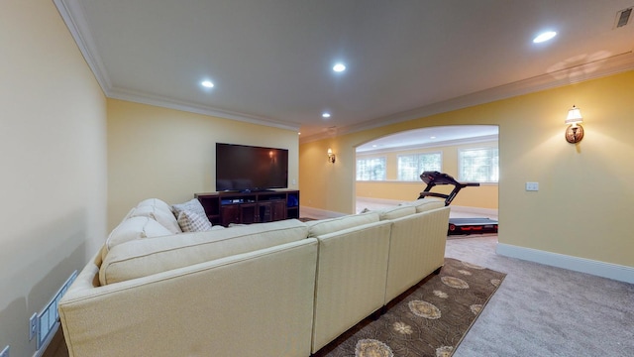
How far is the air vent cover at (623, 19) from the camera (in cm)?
179.0
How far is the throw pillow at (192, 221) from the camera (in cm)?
202.1
